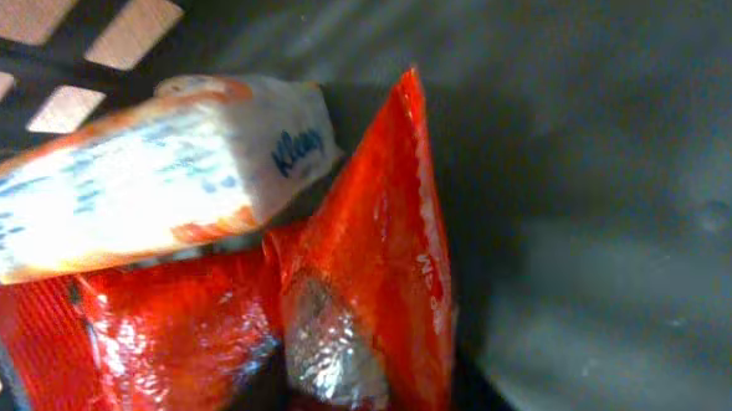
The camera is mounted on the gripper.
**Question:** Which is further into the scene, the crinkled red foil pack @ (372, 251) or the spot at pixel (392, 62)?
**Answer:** The spot at pixel (392, 62) is further.

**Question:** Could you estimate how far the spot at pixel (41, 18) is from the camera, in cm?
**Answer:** Approximately 8.8 cm.

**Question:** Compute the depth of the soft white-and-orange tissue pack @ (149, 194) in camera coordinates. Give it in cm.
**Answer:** Estimated at 7.4 cm.

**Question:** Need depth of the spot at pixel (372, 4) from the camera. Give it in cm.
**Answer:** It's about 11.0 cm away.

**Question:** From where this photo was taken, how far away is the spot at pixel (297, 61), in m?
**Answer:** About 0.118 m.

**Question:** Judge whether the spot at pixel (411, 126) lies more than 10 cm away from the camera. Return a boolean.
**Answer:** false

